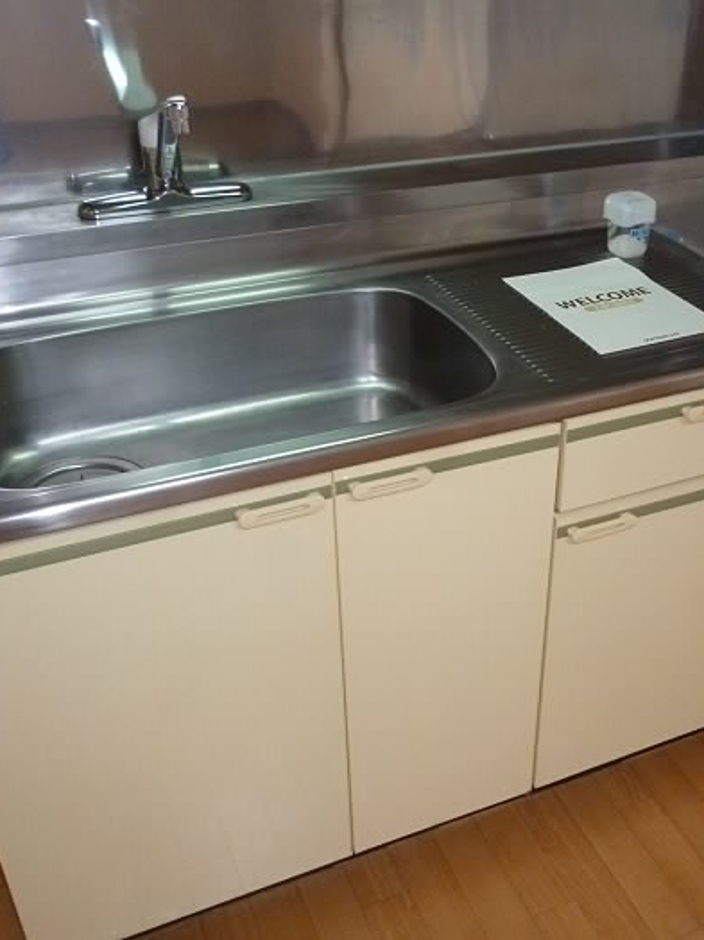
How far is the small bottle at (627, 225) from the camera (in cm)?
166.8
